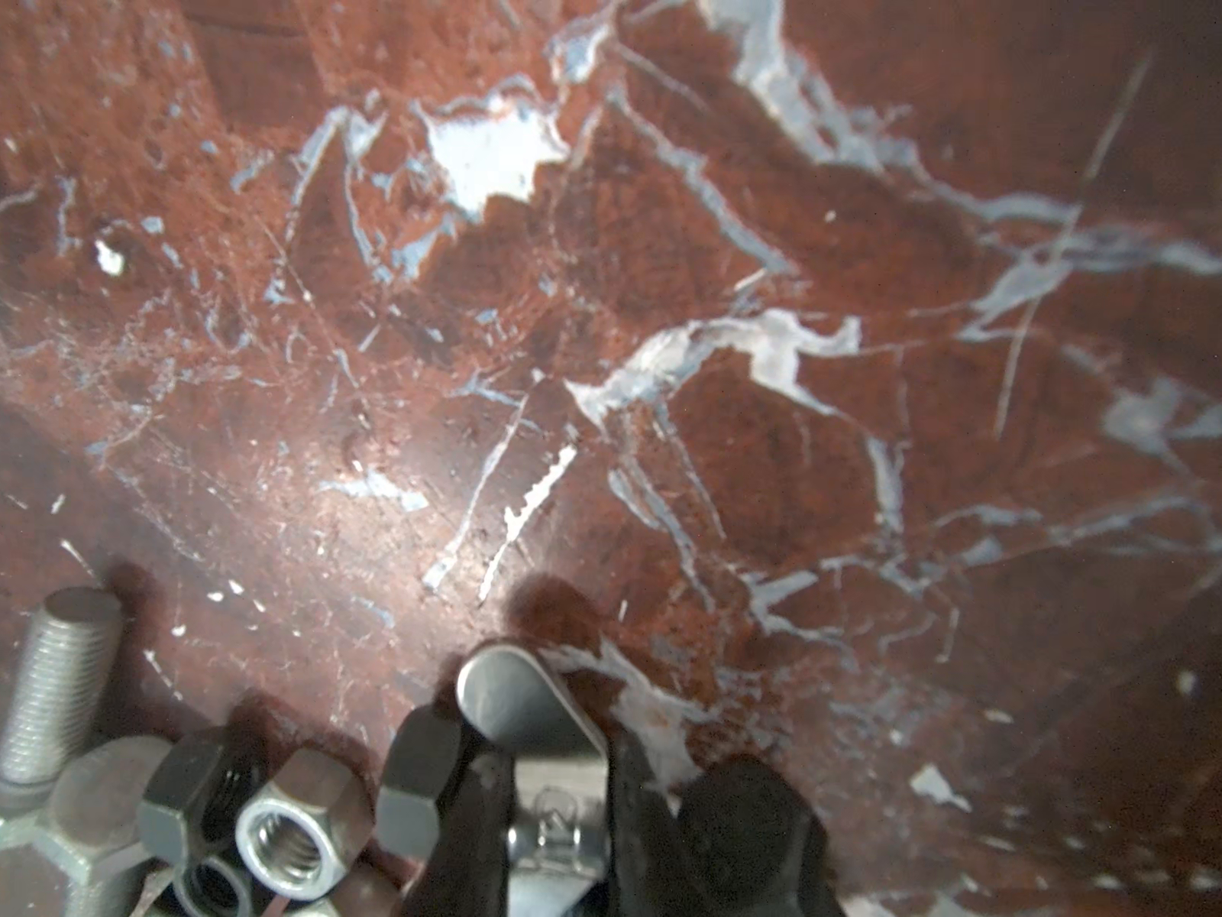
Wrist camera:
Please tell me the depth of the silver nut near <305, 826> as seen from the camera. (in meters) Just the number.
0.100
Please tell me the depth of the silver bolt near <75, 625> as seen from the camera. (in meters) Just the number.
0.104
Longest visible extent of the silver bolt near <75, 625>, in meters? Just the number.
0.041
